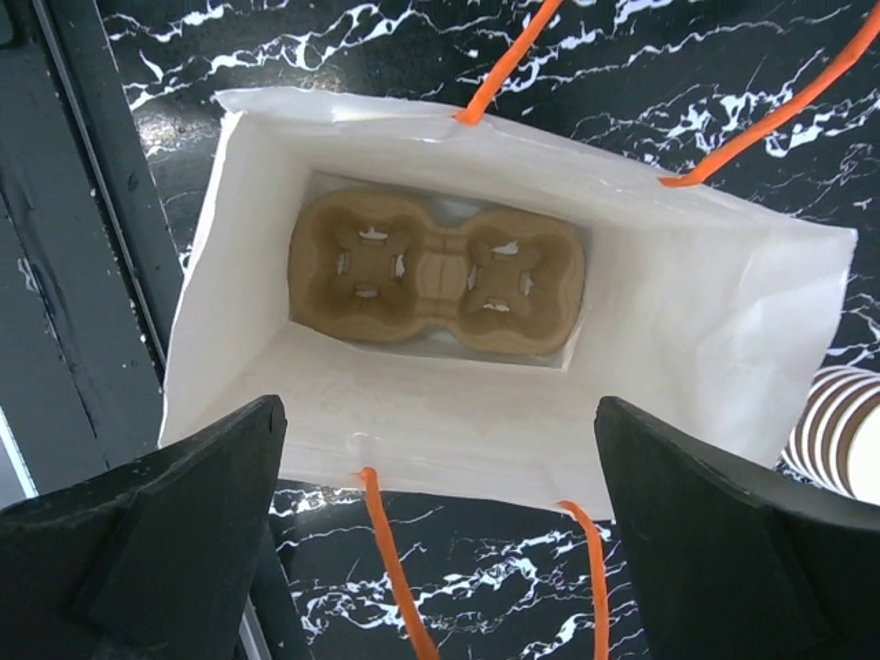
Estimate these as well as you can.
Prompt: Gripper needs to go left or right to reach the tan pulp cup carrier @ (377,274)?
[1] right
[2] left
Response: 2

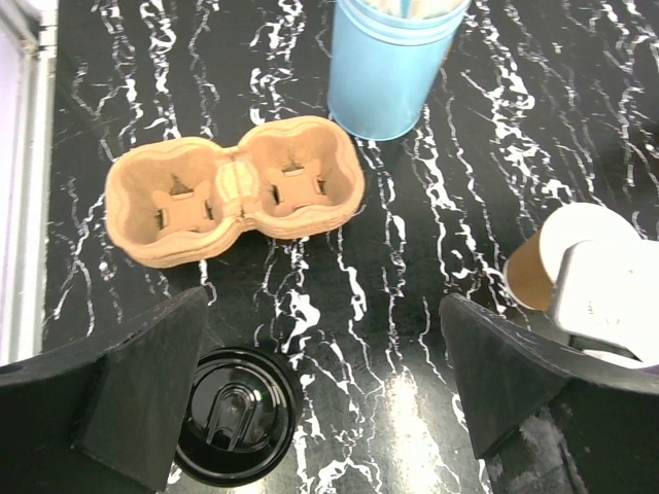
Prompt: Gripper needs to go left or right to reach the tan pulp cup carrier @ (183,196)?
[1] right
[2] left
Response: 2

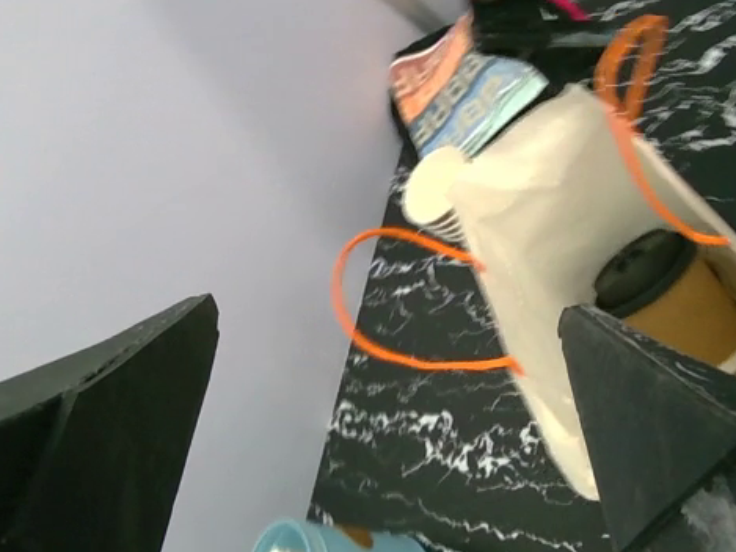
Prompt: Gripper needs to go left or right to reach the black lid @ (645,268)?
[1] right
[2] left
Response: 1

